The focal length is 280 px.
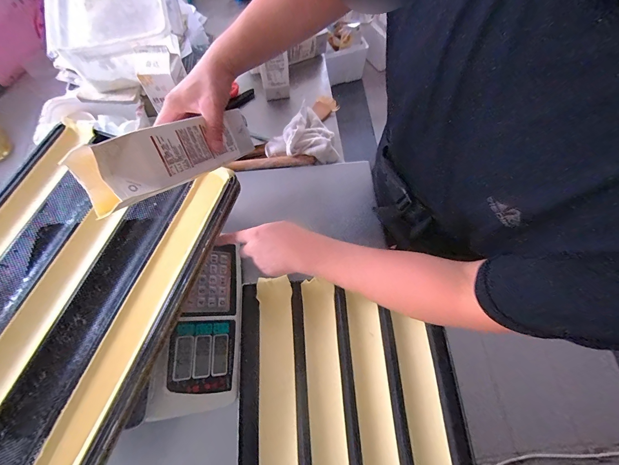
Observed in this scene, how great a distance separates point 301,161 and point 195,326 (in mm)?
446

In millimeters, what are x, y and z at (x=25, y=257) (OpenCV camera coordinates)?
(-488, 43, 476)

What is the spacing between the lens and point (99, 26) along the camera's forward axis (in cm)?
72.3

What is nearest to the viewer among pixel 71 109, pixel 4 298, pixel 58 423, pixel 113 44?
pixel 58 423

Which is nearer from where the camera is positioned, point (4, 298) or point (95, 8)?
point (4, 298)

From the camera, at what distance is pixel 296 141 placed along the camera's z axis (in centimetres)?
69.0

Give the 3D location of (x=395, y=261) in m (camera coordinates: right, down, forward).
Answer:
(0.120, 0.041, 0.387)

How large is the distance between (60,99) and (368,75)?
170.3cm

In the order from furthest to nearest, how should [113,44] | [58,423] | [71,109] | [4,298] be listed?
[71,109]
[113,44]
[4,298]
[58,423]

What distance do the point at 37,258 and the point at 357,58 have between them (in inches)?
79.43

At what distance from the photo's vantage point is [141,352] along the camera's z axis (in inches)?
16.12

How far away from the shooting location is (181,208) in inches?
19.61

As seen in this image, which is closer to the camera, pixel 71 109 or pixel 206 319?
pixel 206 319

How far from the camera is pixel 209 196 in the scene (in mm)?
520

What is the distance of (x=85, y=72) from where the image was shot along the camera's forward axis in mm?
595

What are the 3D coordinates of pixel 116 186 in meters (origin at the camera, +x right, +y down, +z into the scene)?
(-0.212, -0.051, 0.306)

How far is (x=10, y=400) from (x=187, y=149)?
44.2 centimetres

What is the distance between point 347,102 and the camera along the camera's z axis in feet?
6.521

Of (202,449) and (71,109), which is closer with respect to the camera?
(202,449)

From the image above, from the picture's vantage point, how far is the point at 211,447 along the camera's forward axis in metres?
0.617

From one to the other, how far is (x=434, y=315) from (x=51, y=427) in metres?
0.545

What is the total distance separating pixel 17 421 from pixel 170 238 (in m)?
0.322

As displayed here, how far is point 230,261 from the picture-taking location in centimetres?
58.3
